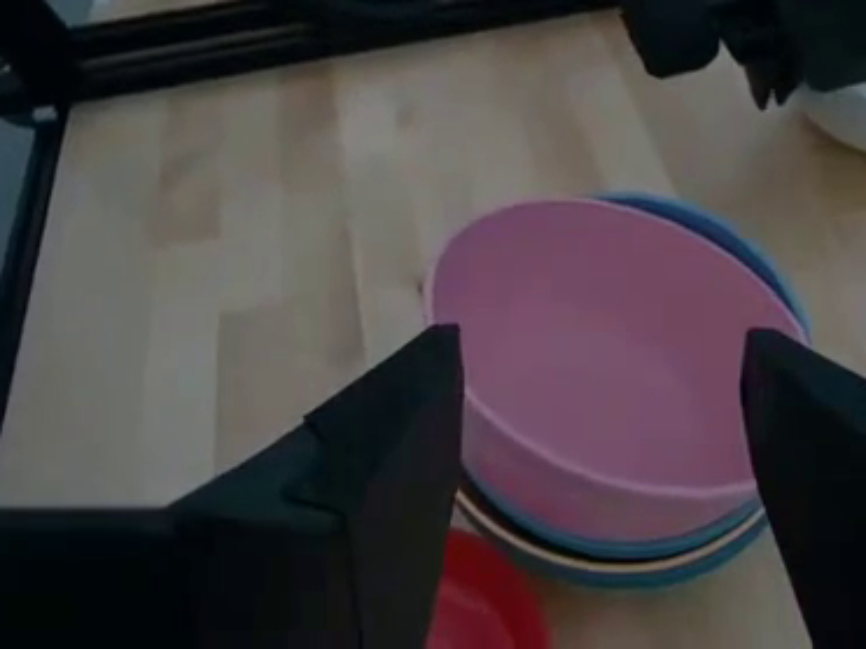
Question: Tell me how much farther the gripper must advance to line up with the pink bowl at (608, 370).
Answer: 18.8 cm

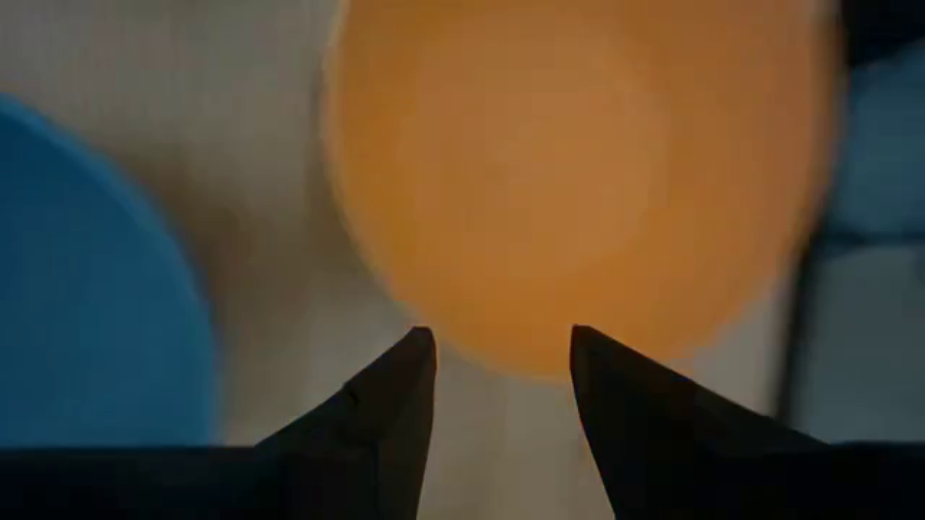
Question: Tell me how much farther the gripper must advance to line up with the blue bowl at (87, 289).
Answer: 6.0 cm

